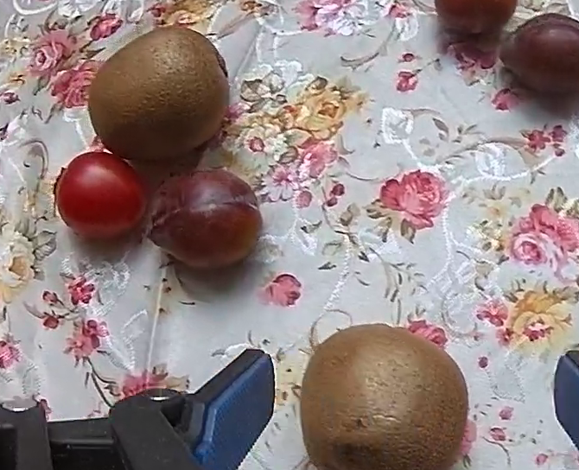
Distance from camera to the point at (522, 38) minus distance to the brown kiwi seen at (383, 409): what is it, in mm?
Answer:
51
